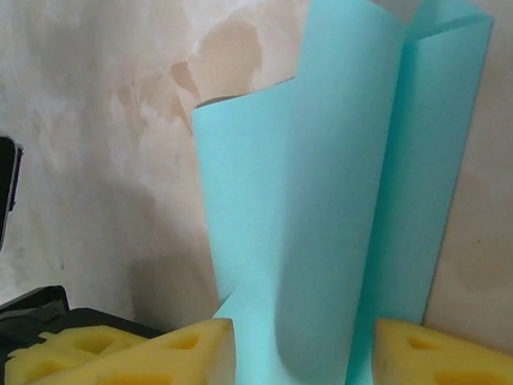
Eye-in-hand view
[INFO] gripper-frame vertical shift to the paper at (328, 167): 3.5 cm up
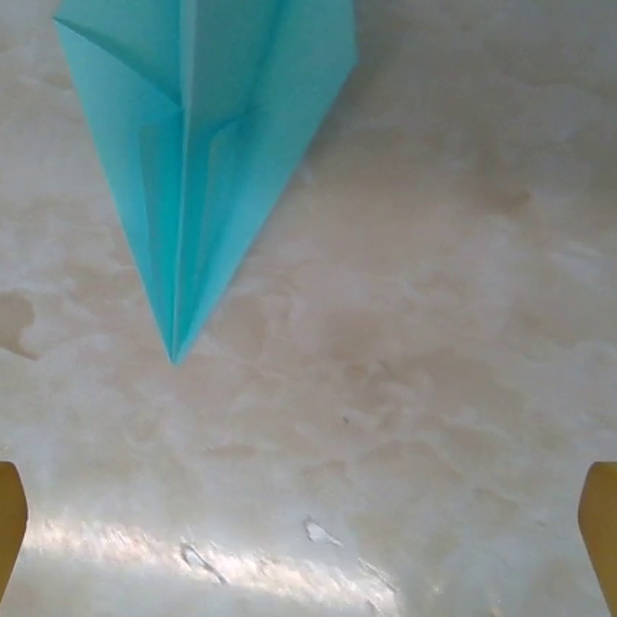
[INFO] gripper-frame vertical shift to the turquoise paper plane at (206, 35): 6.3 cm up
